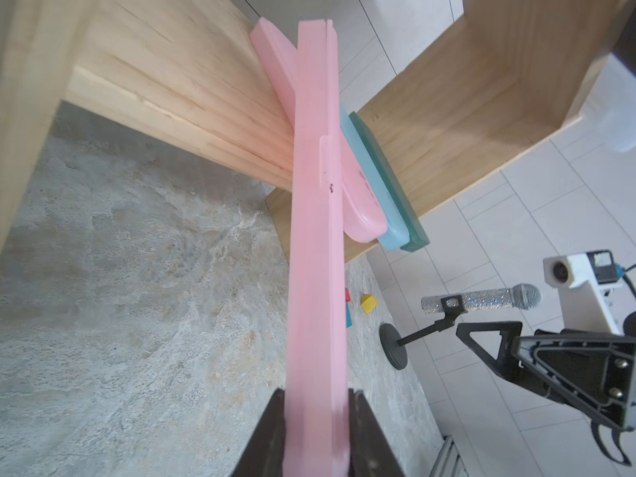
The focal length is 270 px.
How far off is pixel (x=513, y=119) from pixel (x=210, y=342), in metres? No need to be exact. 0.44 metres or so.
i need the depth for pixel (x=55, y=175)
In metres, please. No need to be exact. Roughly 0.27 metres from the viewpoint.
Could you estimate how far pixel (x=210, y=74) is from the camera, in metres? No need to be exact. It's 0.16 metres away.
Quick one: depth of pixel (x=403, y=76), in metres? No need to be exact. Looks like 0.42 metres.
